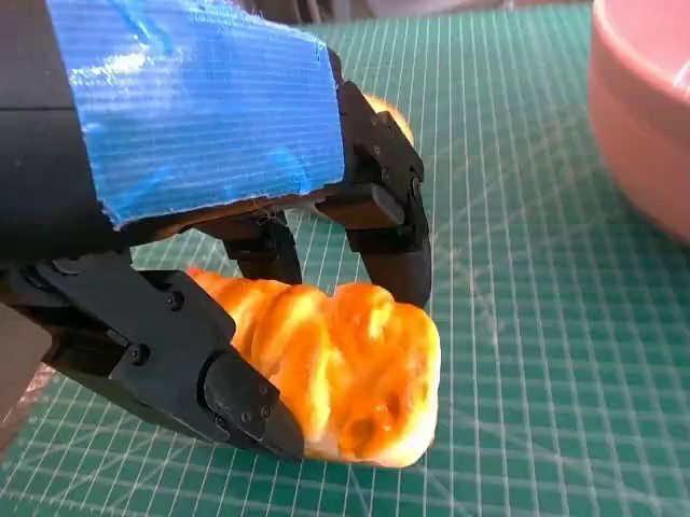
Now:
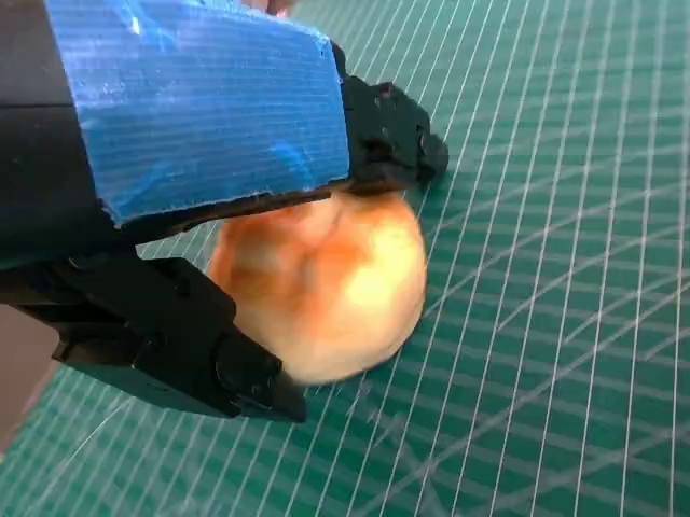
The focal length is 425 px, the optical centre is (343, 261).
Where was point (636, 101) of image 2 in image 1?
[493, 86]
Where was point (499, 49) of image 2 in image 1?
[415, 62]
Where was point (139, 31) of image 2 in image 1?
moved
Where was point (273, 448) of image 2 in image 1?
[333, 252]
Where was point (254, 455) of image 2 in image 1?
[321, 258]
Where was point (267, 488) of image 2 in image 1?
[336, 270]
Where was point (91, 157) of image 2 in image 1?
on the gripper
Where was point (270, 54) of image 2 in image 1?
moved
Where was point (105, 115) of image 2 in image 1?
on the gripper
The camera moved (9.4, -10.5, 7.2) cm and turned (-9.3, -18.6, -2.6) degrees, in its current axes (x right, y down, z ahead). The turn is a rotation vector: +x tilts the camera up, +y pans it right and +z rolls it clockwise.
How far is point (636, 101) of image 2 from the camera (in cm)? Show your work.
In image 1: (493, 86)
Lens distortion: small
Corrected for the turn = (493, 86) rotated by (9.3, 18.6, 2.6) degrees = (716, -38)
Shift in y = -38 - 101 = -139 px
Pixels from centre = -38 - 261 = -299 px
Depth = (focal length * move down - pixels from centre * move ahead) / shift = (425 * (-10.5) - (-299) * 7.2) / (-139) = (-4462.5 - (-2152.8)) / (-139) = -2309.7 / (-139) = 16.6 cm
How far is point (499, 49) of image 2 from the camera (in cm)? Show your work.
In image 1: (415, 62)
Lens distortion: small
Corrected for the turn = (415, 62) rotated by (9.3, 18.6, 2.6) degrees = (602, -57)
Shift in y = -57 - 49 = -106 px
Pixels from centre = -57 - 261 = -318 px
Depth = (focal length * move down - pixels from centre * move ahead) / shift = (425 * (-10.5) - (-318) * 7.2) / (-106) = (-4462.5 - (-2289.6)) / (-106) = -2172.9 / (-106) = 20.5 cm
